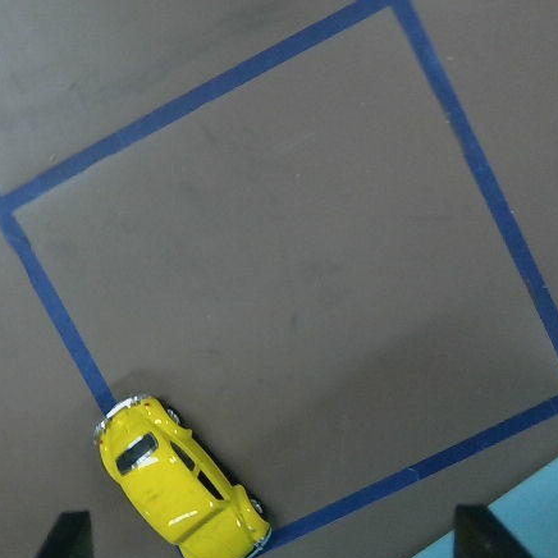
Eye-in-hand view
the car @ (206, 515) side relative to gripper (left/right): left
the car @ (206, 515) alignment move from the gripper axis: left by 2.2 cm; down by 6.9 cm
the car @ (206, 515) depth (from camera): 31.4 cm
